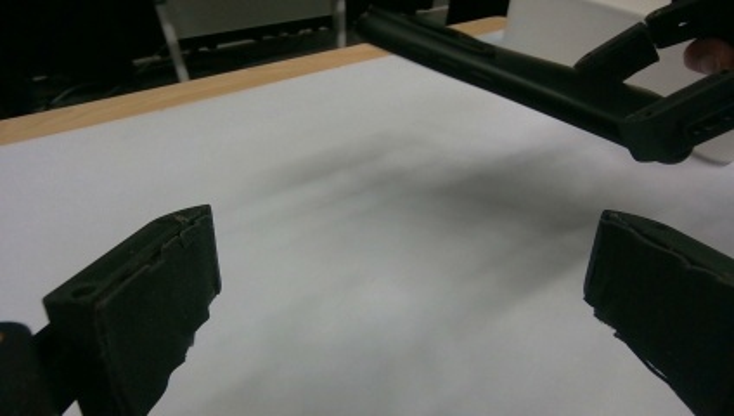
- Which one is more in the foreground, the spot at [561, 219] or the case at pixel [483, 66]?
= case at pixel [483, 66]
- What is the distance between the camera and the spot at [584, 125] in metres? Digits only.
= 0.173
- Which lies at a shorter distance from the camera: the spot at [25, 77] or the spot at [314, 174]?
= spot at [314, 174]
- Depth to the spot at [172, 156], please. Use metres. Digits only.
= 0.311
